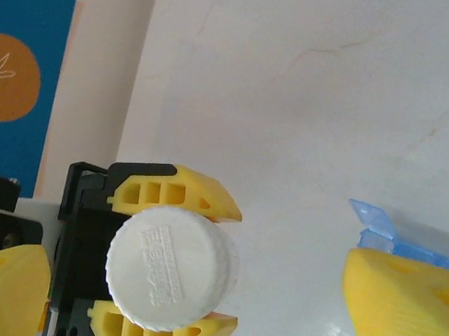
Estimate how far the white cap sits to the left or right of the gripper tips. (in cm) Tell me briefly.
Roughly 0.8 centimeters to the left for the white cap.
